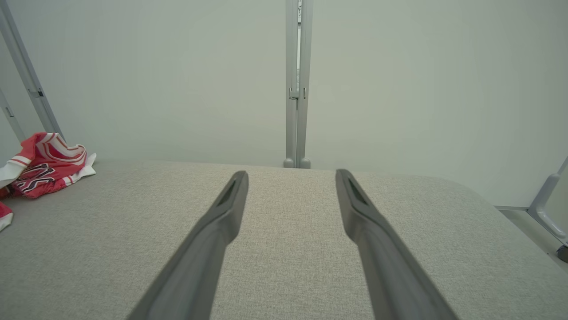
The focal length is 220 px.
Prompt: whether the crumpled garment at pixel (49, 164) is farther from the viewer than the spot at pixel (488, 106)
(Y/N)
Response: N

